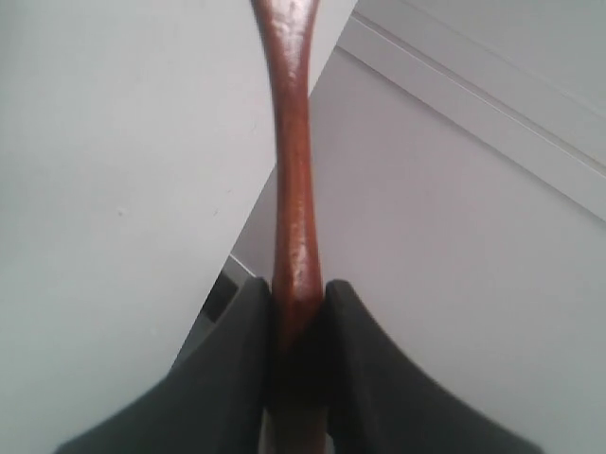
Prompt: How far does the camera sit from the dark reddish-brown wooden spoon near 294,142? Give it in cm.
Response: Maybe 10.8 centimetres.

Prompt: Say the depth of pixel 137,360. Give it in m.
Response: It's about 0.469 metres away.

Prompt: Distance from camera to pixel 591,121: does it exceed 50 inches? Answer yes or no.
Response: No

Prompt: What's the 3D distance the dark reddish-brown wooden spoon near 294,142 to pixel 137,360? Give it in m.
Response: The distance is about 0.431 metres.

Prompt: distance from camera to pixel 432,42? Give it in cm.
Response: Looks like 71.4 centimetres.

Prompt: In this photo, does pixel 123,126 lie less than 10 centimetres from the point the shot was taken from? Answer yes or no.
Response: No

